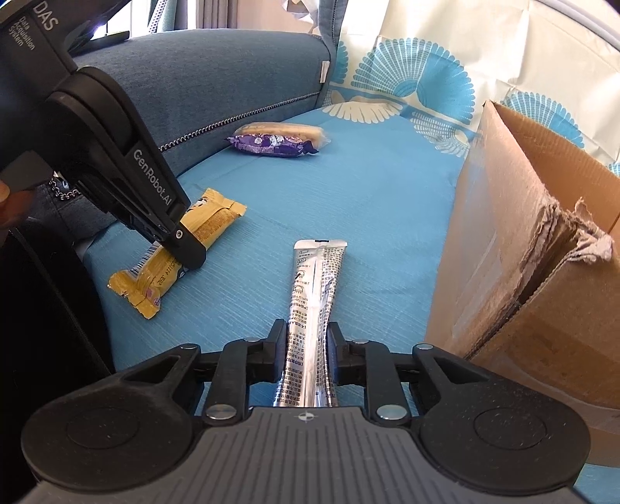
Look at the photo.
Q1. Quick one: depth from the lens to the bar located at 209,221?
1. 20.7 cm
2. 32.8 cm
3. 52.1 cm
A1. 1.

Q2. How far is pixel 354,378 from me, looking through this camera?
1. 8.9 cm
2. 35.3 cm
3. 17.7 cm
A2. 1.

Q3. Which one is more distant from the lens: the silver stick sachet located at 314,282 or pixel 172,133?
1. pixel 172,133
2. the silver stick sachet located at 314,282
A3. 1.

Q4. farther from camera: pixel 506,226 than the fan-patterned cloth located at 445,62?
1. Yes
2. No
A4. 2.

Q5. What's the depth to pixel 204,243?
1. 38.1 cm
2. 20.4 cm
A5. 2.

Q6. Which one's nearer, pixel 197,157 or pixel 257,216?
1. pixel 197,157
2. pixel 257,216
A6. 2.

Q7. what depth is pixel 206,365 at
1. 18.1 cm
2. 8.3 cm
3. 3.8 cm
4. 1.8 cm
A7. 2.

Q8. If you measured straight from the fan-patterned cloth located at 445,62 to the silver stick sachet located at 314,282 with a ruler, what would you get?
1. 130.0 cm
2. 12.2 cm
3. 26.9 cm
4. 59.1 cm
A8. 4.

